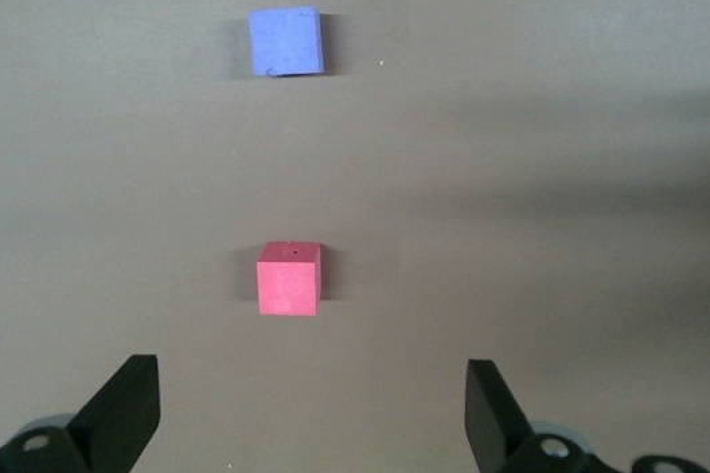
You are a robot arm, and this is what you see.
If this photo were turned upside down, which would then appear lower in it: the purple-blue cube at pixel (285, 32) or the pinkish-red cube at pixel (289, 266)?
the purple-blue cube
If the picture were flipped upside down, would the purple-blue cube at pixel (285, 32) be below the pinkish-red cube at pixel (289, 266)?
yes
